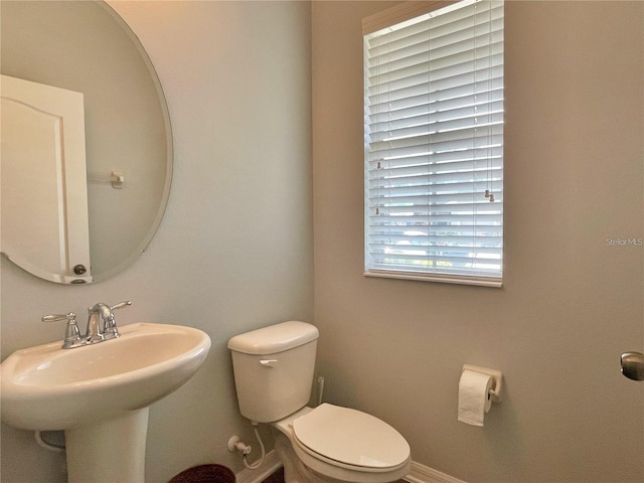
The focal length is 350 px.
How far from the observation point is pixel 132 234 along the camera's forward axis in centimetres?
123

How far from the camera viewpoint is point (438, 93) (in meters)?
1.56

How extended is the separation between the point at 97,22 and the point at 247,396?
1.47 metres

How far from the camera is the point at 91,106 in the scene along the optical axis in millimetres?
1142

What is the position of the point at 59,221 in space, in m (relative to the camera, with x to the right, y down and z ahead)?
(-0.80, -0.06, 1.08)

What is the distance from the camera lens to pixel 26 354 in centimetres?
95

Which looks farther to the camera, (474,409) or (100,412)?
(474,409)

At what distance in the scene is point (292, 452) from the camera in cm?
157

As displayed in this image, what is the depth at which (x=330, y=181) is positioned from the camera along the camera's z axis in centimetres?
190

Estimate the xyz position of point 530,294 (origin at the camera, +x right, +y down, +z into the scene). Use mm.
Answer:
(797, 202, 1345)

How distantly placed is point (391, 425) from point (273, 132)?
1.56 m

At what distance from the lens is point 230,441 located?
155 centimetres

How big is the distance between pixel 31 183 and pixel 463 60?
162 centimetres

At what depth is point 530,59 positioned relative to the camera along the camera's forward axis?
51.6 inches

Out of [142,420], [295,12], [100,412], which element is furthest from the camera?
[295,12]

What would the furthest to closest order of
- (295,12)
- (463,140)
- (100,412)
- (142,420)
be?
1. (295,12)
2. (463,140)
3. (142,420)
4. (100,412)

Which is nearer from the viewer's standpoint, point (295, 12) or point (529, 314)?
point (529, 314)

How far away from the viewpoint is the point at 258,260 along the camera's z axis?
1673 millimetres

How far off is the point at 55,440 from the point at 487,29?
82.0 inches

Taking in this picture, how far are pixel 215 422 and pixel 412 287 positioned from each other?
1.04 metres

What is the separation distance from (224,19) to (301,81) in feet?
1.63

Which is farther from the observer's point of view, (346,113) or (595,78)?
(346,113)

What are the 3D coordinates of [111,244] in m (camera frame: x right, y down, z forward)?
(-0.71, 0.01, 1.18)
